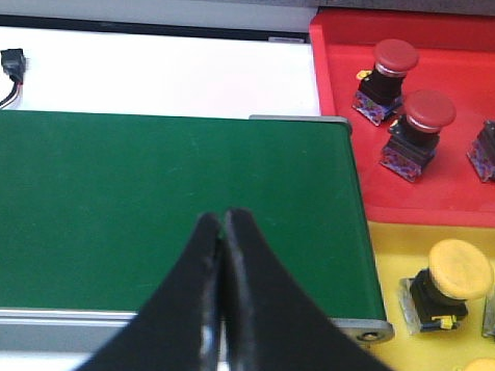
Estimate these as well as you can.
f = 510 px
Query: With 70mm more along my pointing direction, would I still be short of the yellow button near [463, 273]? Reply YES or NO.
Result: YES
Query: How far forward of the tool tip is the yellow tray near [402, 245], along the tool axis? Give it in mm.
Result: Estimated 232mm.
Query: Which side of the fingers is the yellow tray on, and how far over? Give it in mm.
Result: My estimate is 133mm right.
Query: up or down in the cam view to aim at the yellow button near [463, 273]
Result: The answer is down.
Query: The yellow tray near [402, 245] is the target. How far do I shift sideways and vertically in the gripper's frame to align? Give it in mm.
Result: Go 133mm right and 160mm down.
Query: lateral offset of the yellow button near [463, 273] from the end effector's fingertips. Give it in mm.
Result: Roughly 139mm right for the yellow button near [463, 273].
